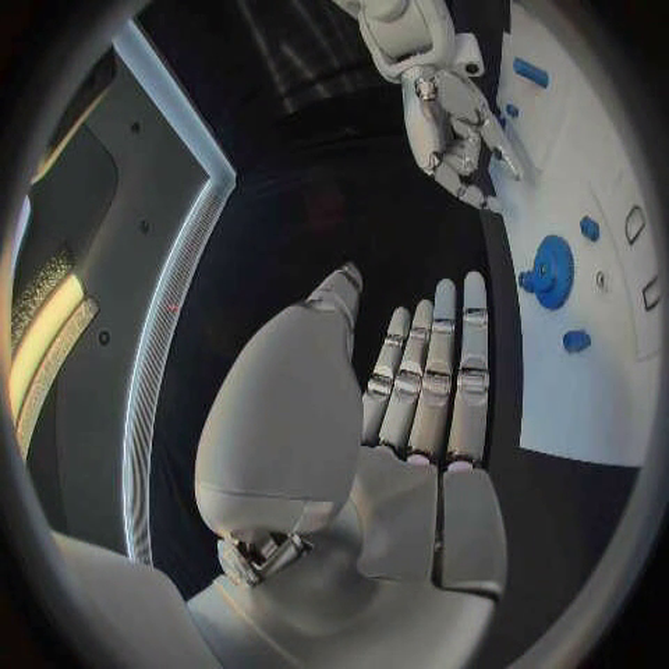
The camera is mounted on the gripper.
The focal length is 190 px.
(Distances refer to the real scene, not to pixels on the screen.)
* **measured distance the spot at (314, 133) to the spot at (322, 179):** 47.8 centimeters
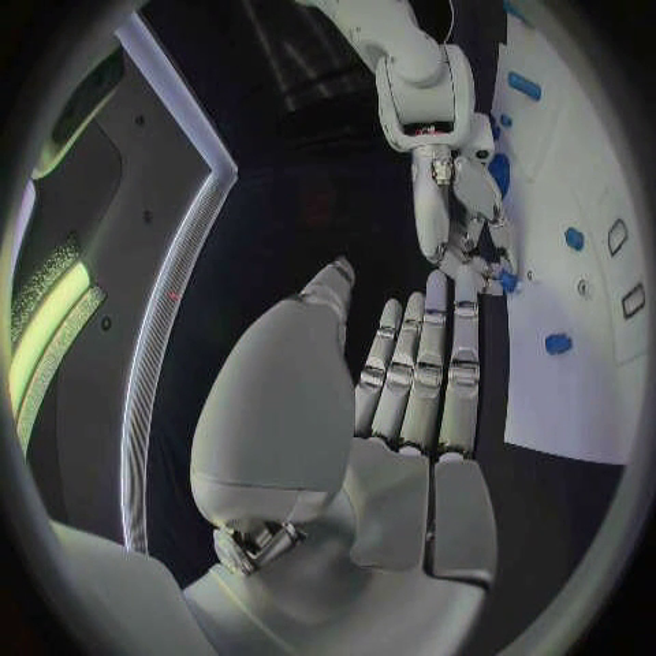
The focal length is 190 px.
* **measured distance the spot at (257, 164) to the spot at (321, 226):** 105.4 centimeters
